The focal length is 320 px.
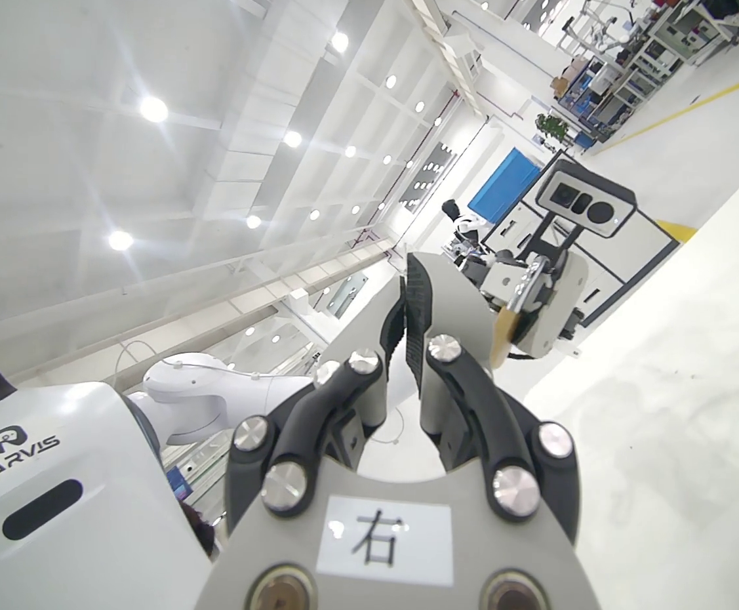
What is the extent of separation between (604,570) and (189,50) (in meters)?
3.319

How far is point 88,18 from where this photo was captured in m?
1.634

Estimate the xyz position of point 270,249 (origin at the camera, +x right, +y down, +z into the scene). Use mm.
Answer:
(-1472, -846, 4713)

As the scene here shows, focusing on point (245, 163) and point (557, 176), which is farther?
point (245, 163)

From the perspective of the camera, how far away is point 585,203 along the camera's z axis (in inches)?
8.32

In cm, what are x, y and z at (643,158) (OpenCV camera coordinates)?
(294.6, -155.3, 290.4)

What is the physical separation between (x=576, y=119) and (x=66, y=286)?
6.933 m

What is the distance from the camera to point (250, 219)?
396.0 cm

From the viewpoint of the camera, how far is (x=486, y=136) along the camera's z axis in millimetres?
5326

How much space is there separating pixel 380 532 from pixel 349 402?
0.100 feet

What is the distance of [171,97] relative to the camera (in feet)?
7.684

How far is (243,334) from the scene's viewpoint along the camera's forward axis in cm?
485.3

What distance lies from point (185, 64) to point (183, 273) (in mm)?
2217

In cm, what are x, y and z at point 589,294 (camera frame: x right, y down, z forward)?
(152.4, -6.6, 203.4)

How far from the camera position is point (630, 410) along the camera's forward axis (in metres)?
0.335

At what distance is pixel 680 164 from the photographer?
2.109 metres

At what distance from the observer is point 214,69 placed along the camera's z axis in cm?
240.0

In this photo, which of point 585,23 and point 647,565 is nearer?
point 647,565

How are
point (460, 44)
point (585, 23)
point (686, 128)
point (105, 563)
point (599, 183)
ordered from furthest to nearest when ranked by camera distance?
point (585, 23), point (460, 44), point (686, 128), point (105, 563), point (599, 183)

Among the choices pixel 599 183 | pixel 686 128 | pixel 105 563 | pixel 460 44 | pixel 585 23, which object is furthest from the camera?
pixel 585 23

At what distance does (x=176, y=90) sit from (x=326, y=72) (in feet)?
5.207

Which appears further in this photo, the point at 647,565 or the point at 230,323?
the point at 230,323

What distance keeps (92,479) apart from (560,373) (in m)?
0.668
